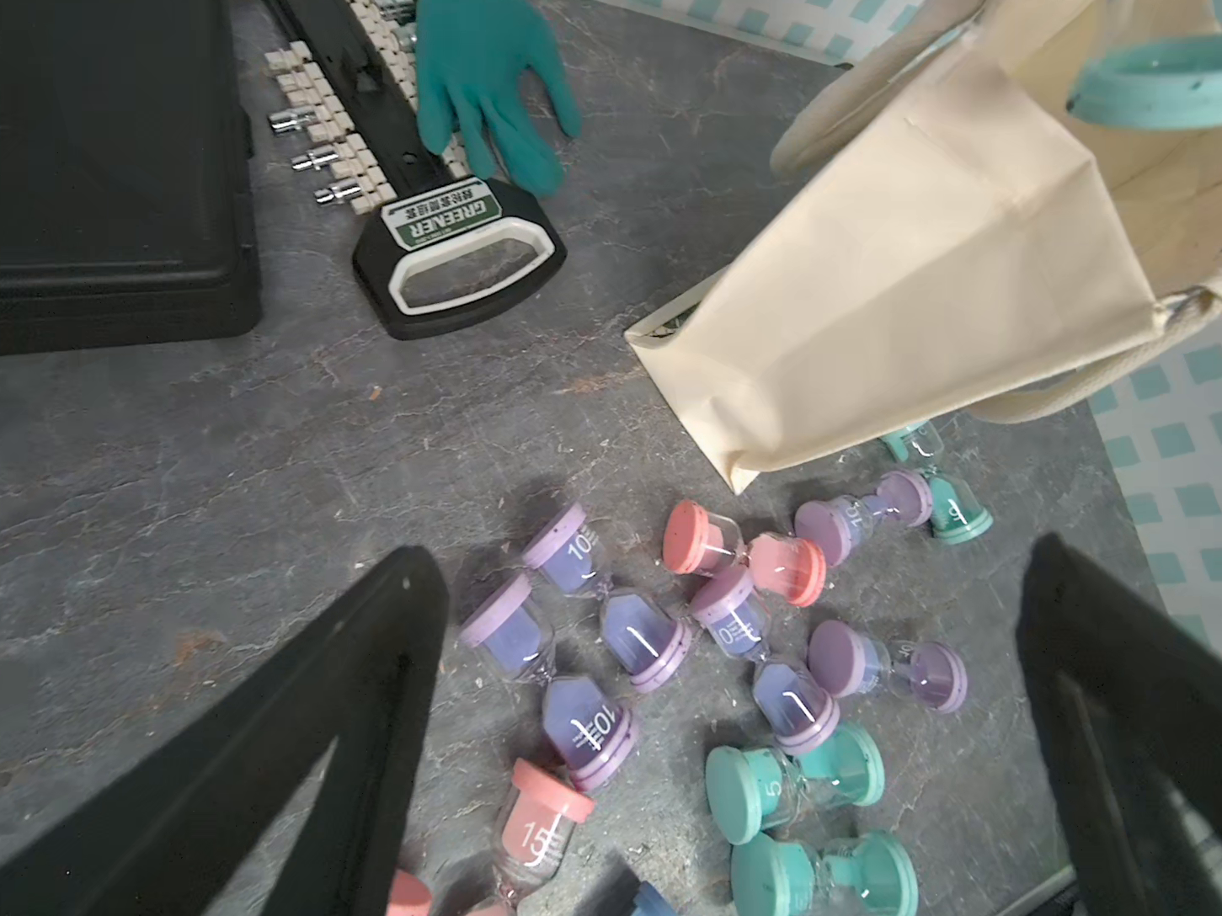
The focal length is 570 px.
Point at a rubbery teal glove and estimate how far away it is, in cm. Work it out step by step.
Position in the image: (487, 71)
Opposite edges: (416, 60), (562, 60)
Size in pixels = 562 - 416 = 146 px
Real size ~ 10.0 cm
Depth = focal length * real size / size in pixels = 570 * 10.0 / 146 = 39.0 cm
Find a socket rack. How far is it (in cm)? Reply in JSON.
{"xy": [349, 62], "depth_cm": 34.6}
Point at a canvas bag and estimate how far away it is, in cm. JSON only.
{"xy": [925, 273], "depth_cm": 23.7}
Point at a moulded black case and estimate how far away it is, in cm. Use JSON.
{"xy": [13, 123], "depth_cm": 24.1}
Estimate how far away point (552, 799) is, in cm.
26.6
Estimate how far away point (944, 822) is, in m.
0.392
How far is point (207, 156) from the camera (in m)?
0.264
